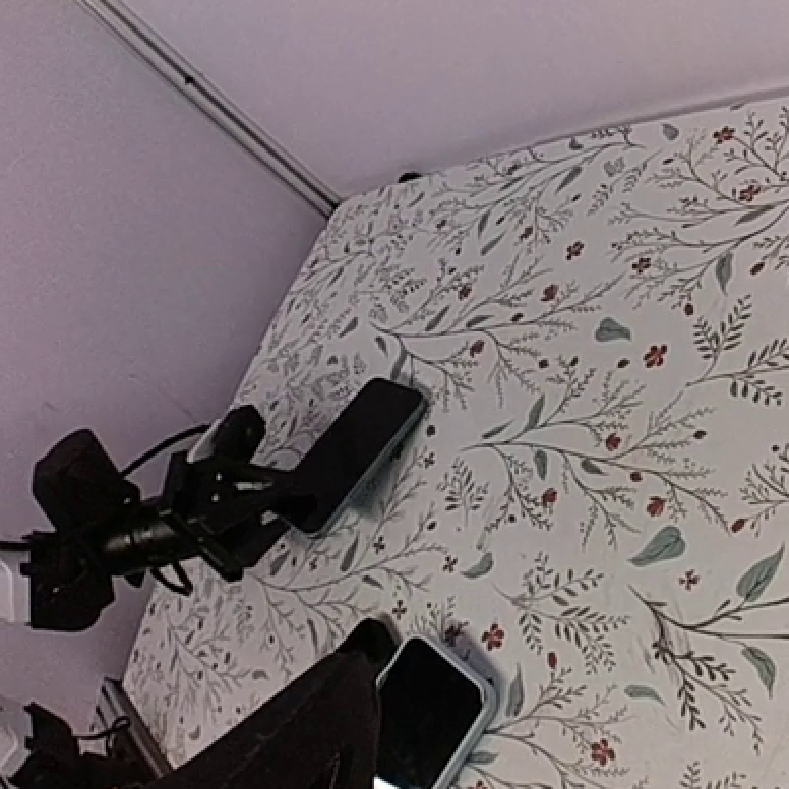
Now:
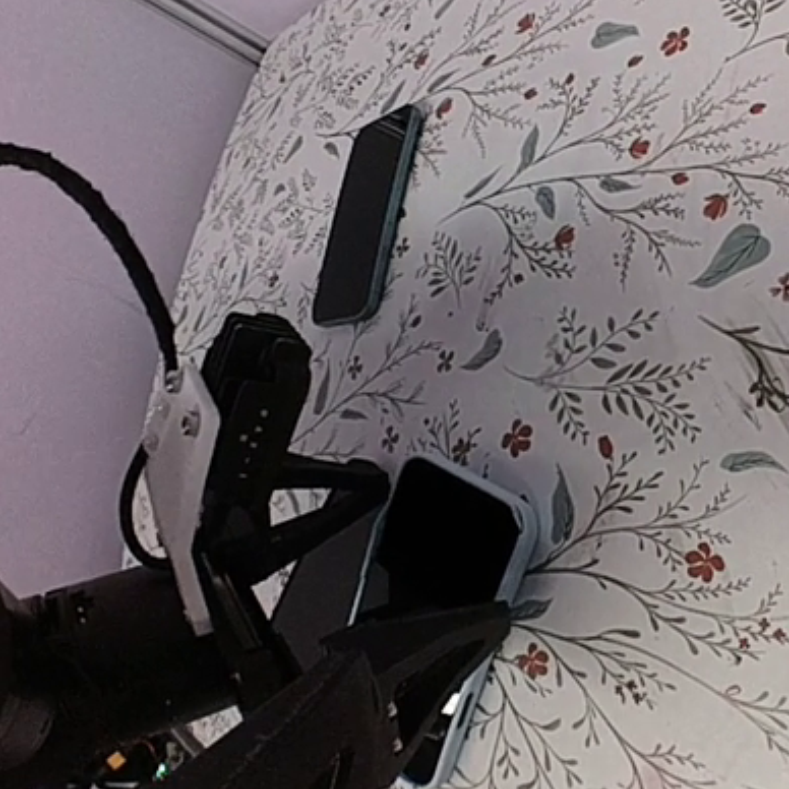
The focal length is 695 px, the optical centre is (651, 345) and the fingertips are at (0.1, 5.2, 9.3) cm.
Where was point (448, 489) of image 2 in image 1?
[437, 665]
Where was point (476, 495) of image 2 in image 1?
[456, 674]
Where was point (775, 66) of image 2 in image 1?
[720, 401]
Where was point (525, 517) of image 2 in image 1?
[488, 696]
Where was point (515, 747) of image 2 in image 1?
out of view
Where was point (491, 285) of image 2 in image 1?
[491, 517]
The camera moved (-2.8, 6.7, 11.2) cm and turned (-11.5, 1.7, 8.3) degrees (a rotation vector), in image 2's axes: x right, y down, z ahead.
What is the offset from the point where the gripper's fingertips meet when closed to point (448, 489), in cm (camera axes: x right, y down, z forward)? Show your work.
Match in image 1: (437, 665)
Lens distortion: too large to triangulate
Estimated depth ≈ 28.2 cm
Right of the camera ≈ -8.6 cm
Down from the camera ≈ 6.1 cm
From the fingertips = (right, down, depth) - fingertips = (-8.6, 6.1, 28.2) - (0.1, 5.2, 9.3) = (-8.7, 0.9, 18.9) cm
If I closed now, would that point be between the fingertips? no
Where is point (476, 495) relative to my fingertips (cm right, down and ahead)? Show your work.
Match in image 1: (456, 674)
Lens distortion: too large to triangulate
Estimated depth ≈ 27.6 cm
Right of the camera ≈ -7.2 cm
Down from the camera ≈ 6.2 cm
From the fingertips = (right, down, depth) - fingertips = (-7.2, 6.2, 27.6) - (0.1, 5.2, 9.3) = (-7.3, 1.0, 18.3) cm
If I closed now, would that point be between the fingertips? no
